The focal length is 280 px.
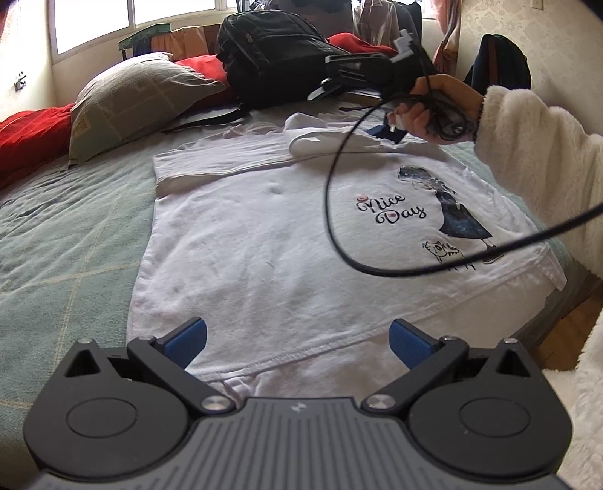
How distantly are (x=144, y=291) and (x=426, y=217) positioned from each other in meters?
0.286

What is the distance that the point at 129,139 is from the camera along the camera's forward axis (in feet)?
1.840

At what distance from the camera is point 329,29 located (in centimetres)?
148.5

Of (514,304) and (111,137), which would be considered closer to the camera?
(514,304)

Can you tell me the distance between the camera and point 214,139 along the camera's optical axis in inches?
18.99

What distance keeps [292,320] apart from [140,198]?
28.3cm

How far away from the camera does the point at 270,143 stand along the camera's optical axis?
0.437 metres

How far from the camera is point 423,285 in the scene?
0.218 meters

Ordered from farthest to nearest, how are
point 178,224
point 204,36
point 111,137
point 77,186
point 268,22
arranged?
1. point 204,36
2. point 268,22
3. point 111,137
4. point 77,186
5. point 178,224

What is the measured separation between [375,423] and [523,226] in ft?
1.214

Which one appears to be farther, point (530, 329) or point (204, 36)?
point (204, 36)

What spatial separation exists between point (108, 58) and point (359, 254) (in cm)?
259.8

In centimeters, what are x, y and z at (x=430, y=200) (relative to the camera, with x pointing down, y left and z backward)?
(-6.4, -15.8, -30.6)

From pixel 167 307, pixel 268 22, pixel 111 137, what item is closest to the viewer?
pixel 167 307

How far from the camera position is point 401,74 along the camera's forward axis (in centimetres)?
27.3

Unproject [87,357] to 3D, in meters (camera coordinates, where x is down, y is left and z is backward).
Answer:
(0.036, 0.073, -0.072)

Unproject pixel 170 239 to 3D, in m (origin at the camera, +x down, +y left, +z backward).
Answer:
(-0.015, 0.127, -0.261)

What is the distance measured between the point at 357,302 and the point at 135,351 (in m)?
0.164

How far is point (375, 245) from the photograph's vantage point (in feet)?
0.823

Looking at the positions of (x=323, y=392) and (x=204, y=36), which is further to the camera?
(x=204, y=36)

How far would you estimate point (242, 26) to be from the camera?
1.898 feet

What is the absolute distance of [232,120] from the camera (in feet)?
1.921

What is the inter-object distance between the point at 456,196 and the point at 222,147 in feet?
1.217
